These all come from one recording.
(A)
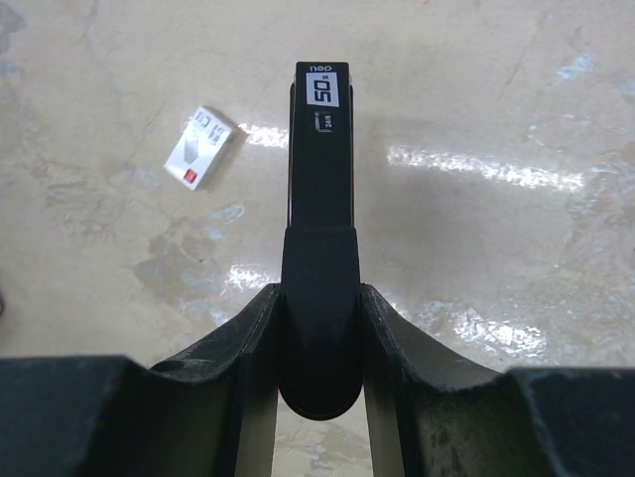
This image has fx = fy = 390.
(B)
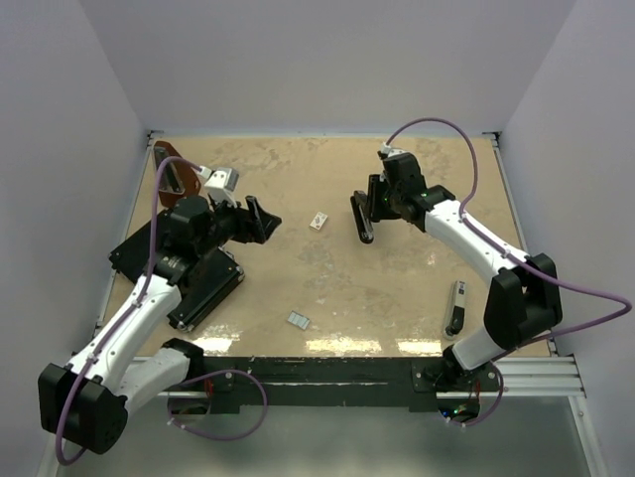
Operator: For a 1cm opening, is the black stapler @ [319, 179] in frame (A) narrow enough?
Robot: no
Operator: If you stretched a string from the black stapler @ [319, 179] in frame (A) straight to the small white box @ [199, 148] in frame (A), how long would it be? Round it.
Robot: approximately 16cm
